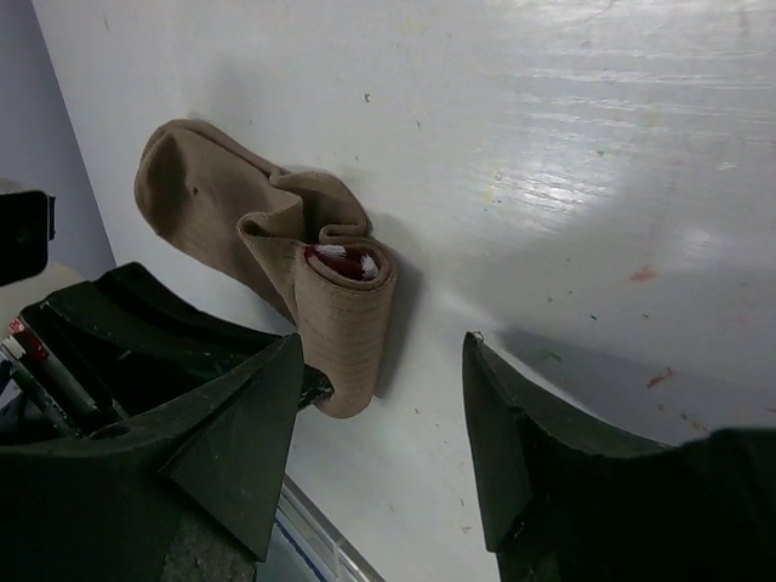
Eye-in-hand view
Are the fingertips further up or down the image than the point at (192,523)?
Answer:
up
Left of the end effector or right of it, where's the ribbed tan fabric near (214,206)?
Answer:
left
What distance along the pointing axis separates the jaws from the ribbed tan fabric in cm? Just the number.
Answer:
11.2
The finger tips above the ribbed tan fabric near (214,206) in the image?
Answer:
no
